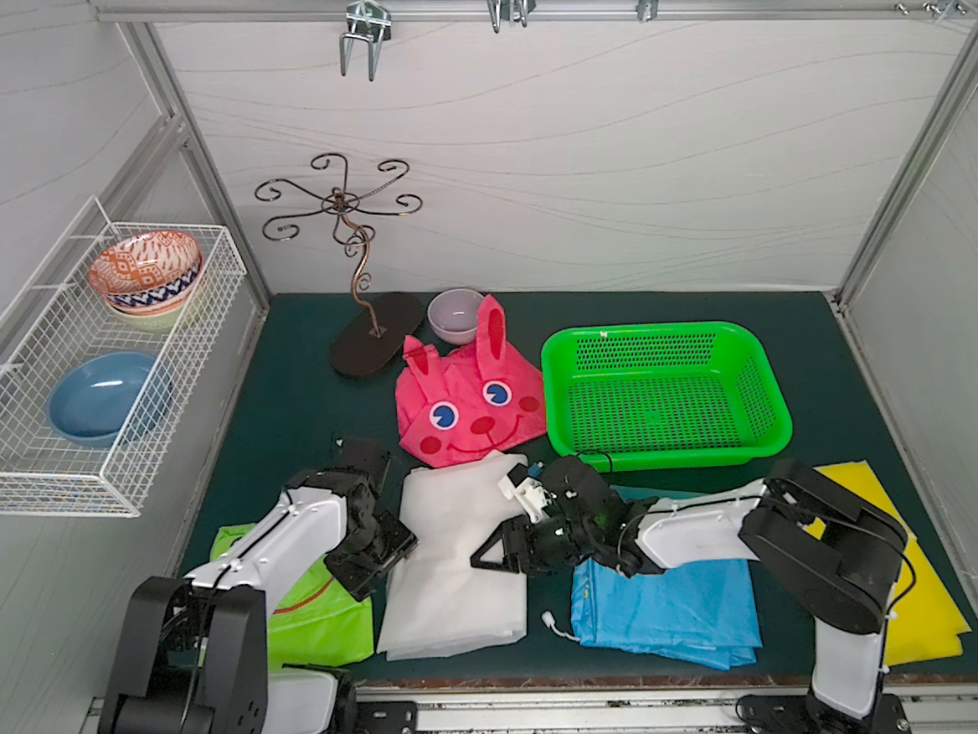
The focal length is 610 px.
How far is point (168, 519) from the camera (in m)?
0.954
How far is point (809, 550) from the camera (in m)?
0.495
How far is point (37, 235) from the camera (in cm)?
68.8
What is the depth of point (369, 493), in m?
0.686
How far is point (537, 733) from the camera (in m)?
0.768
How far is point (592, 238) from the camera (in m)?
1.175
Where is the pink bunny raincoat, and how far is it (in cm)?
(460, 399), 105.4 cm
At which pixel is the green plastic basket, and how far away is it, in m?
(663, 392), 1.088 m
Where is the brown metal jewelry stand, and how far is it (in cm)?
(384, 324), 116.3 cm
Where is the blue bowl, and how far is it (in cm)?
(107, 399), 67.7 cm
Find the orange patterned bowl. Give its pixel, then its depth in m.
(135, 273), 0.744 m
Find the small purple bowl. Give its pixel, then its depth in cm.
(452, 308), 114.5 cm
